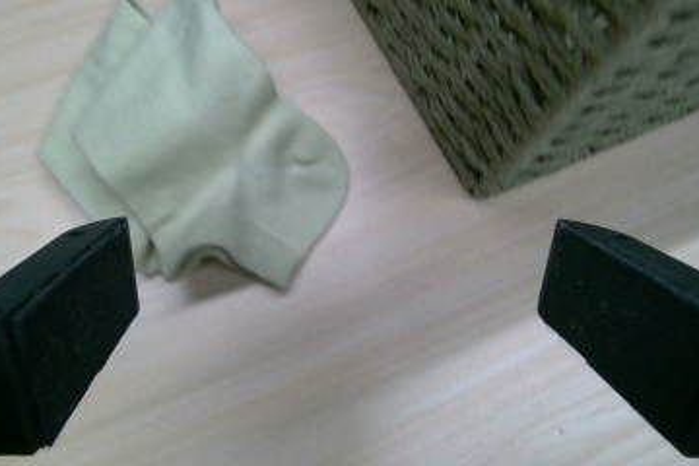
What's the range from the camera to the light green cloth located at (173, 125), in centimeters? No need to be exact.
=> roughly 16 centimeters
